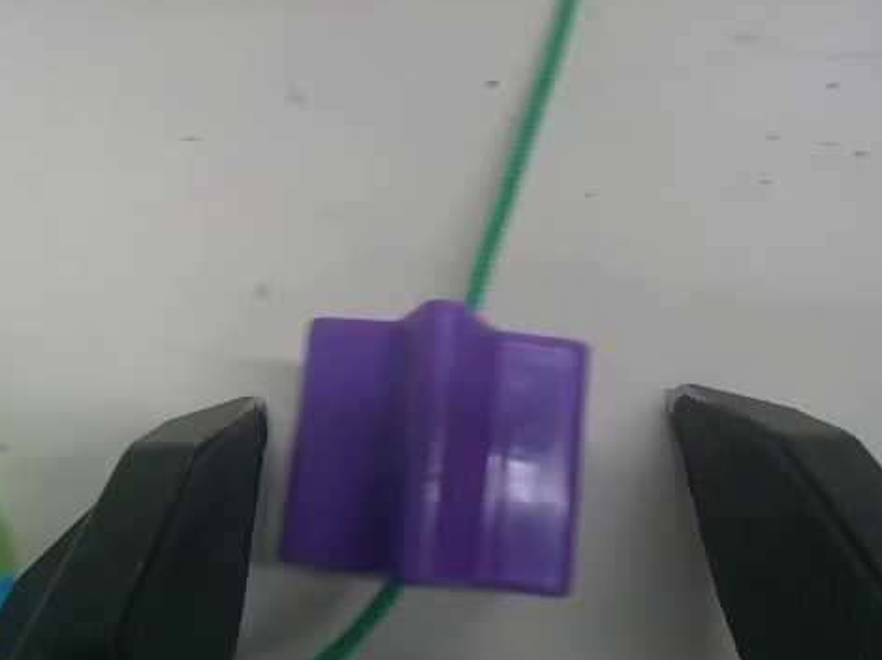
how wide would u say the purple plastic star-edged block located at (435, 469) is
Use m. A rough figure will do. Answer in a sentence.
I'd estimate 0.03 metres.

